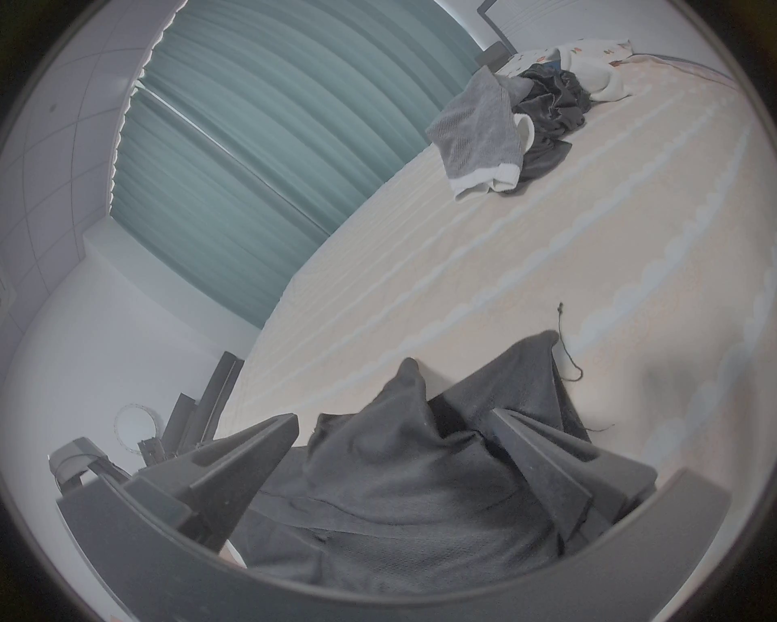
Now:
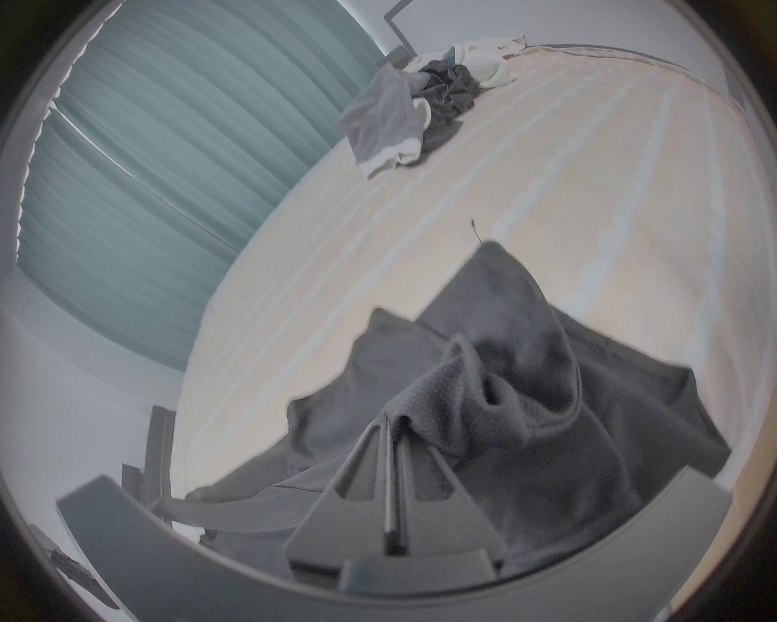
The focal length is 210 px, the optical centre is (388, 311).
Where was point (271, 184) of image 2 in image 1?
[365, 175]
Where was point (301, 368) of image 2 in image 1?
[348, 395]
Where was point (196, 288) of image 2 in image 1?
[284, 261]
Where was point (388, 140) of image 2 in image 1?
[482, 158]
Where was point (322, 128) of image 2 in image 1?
[419, 123]
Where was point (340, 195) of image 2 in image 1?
[427, 209]
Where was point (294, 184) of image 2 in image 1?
[387, 178]
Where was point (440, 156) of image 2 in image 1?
[541, 189]
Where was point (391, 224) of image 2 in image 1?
[470, 270]
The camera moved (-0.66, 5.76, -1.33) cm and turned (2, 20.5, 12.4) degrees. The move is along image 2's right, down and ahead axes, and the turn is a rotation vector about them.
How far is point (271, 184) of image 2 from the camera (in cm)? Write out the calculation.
Same point in image 1: (365, 175)
Lens distortion: too large to triangulate
Depth: about 116.0 cm
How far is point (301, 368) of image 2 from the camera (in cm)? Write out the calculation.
Same point in image 1: (348, 395)
Lens distortion: small
With the camera's turn undone = (348, 395) rotated by (-2, -20.5, -12.4) degrees = (284, 432)
Parallax in y = 432 - 368 = 64 px
Pixels from centre = 432 - 311 = 121 px
Depth = (focal length * move down - pixels from centre * move ahead) / parallax = (210 * 5.76 - 121 * (-1.33)) / 64 = (1209.6 - (-160.93)) / 64 = 1370.53 / 64 = 21.4 cm
